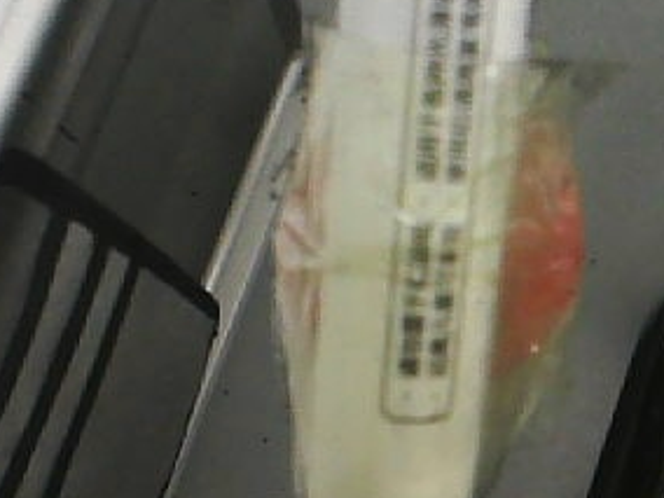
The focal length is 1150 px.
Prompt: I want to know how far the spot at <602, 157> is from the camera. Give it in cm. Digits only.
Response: 110

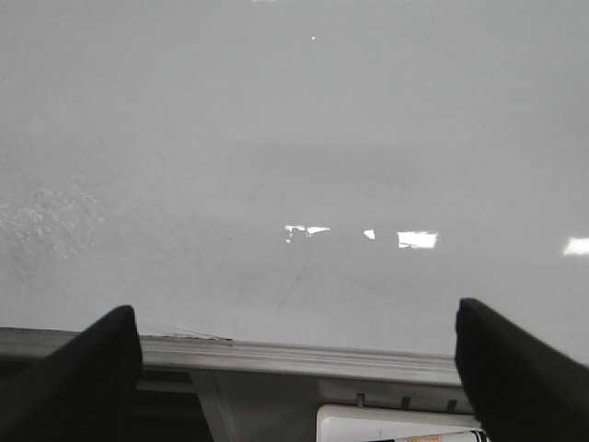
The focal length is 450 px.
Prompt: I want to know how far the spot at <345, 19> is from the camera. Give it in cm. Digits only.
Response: 29

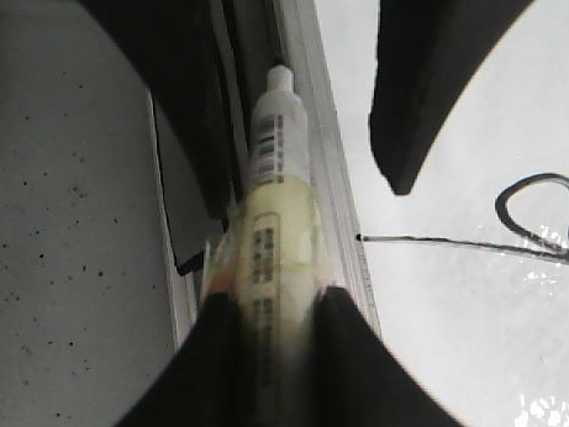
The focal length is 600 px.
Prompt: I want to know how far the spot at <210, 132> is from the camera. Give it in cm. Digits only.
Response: 12

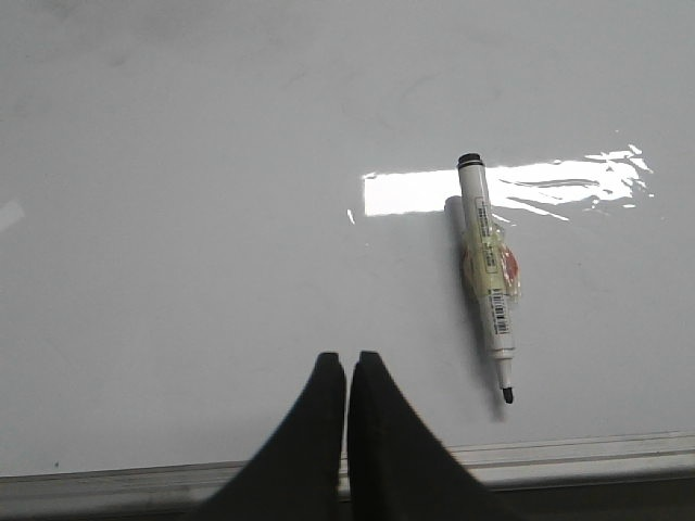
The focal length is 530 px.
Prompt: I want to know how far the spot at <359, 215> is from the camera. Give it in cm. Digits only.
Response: 32

